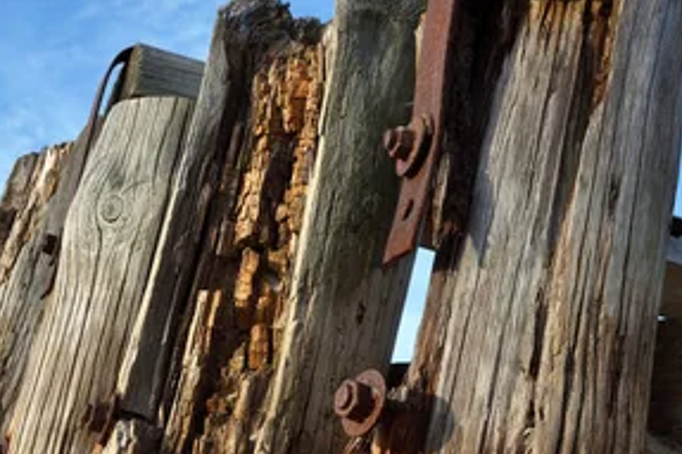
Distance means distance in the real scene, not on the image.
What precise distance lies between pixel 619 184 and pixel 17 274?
8.21 feet

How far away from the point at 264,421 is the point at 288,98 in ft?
2.87

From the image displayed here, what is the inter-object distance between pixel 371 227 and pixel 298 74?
1.90 feet

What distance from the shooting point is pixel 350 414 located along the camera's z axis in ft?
6.49

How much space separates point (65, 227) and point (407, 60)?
1.26m

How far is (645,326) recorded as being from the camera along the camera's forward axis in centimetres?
198

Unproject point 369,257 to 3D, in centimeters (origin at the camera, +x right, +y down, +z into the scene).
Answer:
(6, 7, 267)

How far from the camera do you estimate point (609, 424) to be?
74.7 inches

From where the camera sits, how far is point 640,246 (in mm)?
1998

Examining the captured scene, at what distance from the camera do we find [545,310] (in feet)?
6.40

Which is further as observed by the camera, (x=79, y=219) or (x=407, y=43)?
(x=79, y=219)

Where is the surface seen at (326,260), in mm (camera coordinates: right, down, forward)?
(-31, 72, 2636)

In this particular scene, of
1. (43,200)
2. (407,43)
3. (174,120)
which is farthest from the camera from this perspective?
(43,200)

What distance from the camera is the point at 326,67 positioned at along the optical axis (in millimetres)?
2960

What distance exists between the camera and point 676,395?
2.10 meters

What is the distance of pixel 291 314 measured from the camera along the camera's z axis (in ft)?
8.57

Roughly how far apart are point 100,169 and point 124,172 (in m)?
0.12

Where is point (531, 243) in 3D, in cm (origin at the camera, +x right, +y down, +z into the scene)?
(31, 3, 200)

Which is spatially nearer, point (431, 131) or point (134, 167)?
point (431, 131)

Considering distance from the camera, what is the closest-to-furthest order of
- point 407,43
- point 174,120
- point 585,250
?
point 585,250 → point 407,43 → point 174,120

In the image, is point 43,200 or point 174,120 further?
point 43,200

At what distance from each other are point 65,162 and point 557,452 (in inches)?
110

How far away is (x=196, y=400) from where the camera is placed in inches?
110
